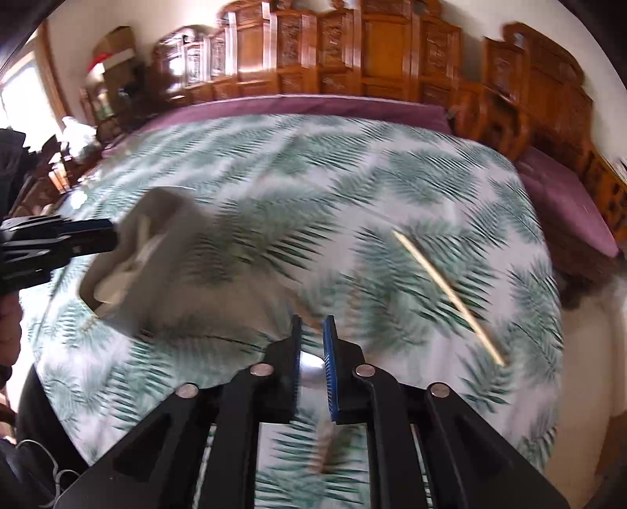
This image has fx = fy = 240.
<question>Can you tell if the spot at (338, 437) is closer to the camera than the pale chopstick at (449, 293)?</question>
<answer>Yes.</answer>
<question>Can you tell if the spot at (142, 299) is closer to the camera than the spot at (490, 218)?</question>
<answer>Yes.</answer>
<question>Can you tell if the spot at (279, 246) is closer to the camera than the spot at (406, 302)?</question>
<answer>No.</answer>
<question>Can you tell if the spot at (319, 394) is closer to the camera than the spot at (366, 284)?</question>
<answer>Yes.</answer>
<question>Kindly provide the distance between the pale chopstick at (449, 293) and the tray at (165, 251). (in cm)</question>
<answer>32.3</answer>
